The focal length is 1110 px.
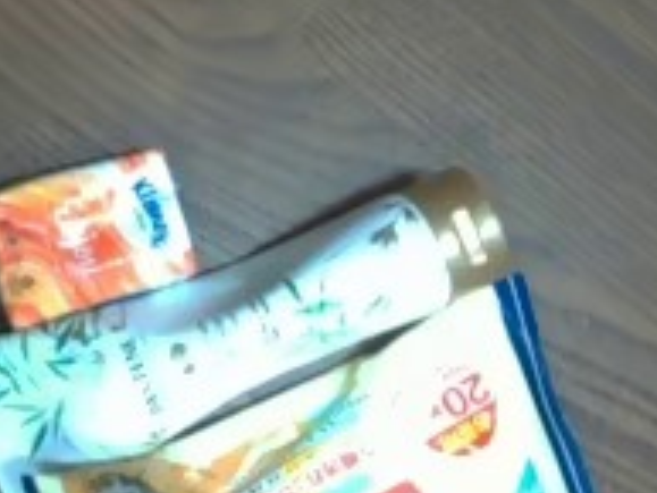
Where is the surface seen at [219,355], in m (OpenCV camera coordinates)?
(-0.041, 0.040, 0.405)

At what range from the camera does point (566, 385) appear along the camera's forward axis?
0.493 m

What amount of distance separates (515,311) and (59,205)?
18.5cm

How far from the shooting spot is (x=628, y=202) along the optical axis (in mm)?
507

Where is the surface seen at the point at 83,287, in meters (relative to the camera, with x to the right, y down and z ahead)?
(-0.092, 0.015, 0.404)

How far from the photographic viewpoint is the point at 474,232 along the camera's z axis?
0.433 metres

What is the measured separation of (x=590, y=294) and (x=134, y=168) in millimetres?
204

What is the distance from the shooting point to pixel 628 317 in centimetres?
50.3

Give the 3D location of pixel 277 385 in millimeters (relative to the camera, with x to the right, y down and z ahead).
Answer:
(-21, 54, 431)

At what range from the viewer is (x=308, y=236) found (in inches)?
17.17

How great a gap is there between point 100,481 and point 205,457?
0.047 meters

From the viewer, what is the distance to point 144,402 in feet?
1.316

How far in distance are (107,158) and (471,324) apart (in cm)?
15.7

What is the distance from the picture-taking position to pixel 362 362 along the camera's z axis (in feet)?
1.431

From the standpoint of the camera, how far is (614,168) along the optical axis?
506 mm

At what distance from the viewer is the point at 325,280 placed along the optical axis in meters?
0.413

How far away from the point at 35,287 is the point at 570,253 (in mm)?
228
